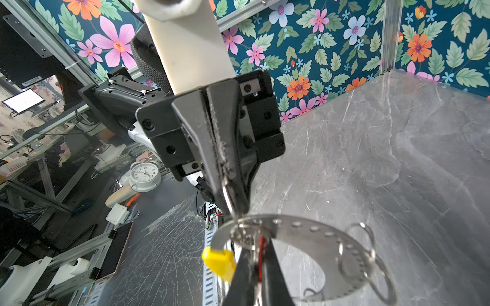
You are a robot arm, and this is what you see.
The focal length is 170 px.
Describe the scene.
A robot gripper holds a curved, perforated metallic piece above a grey, marbled surface. Bright floral panels stand behind it, and a cluttered workspace with equipment and a monitor is visible to the left.

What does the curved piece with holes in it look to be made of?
It looks like it's made of metal.

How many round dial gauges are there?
There is one round dial gauge, on the left.

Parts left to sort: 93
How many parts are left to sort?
There are 93 parts left to sort.

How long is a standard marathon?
About 42.2 kilometres.

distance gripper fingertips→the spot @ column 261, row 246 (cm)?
2.0

